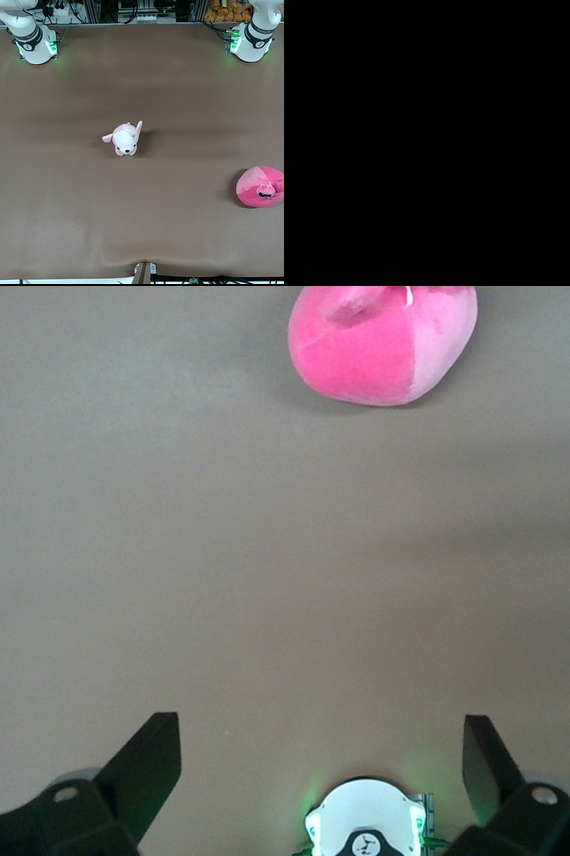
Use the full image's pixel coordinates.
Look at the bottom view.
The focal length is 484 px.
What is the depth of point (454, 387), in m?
0.560
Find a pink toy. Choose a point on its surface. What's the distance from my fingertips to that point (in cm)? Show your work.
Where the fingertips would meet: at (323, 746), depth ≈ 16.4 cm
Pink toy: at (381, 335), depth ≈ 39.0 cm
Forward = object depth - fingertip depth = 39.0 - 16.4 = 22.6 cm
Right of the fingertips ≈ 3.3 cm
Down from the fingertips ≈ -24.8 cm
Distance = √(forward² + right² + down²) = √(22.6² + 3.3² + (-24.8)²) = 33.7 cm
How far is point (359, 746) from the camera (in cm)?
70.4
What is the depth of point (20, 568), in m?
0.618
